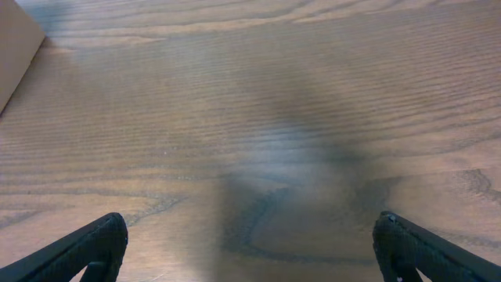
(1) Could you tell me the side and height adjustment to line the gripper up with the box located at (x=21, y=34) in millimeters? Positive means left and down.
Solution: 245, -62
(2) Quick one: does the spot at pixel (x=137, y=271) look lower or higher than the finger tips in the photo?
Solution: lower
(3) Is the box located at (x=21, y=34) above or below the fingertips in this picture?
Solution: above
